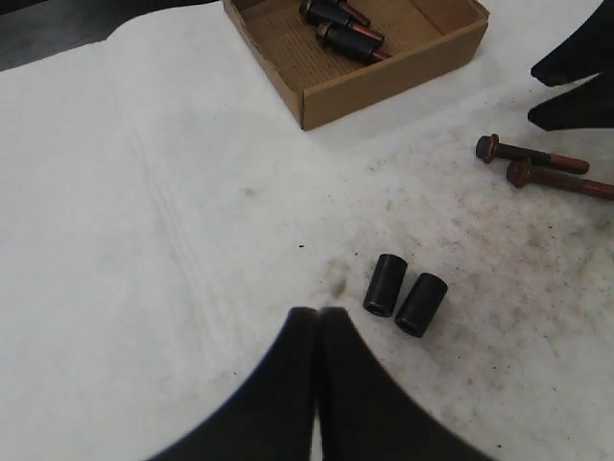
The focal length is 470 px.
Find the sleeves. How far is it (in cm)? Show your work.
Location: (388, 284)
Edge pixels: (375, 314), (395, 255)
Size in the image = √((395 - 375)² + (314 - 255)²) = 62 px
Actual size ≈ 3.6 cm
Distance from the camera = focal length · actual size / size in the image = 470 · 3.6 / 62 = 27.3 cm
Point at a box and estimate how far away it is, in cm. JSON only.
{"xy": [398, 79], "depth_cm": 34.9}
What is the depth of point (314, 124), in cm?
34.5
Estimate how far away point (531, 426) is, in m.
0.251
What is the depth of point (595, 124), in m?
0.273
